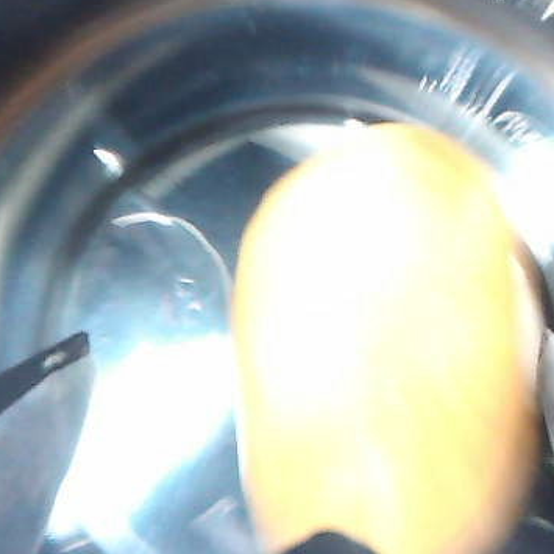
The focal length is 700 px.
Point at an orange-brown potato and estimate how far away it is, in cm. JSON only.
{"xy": [387, 408], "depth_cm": 10.7}
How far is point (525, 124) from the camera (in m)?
0.16
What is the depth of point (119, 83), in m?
0.17
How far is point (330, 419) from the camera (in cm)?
10.7
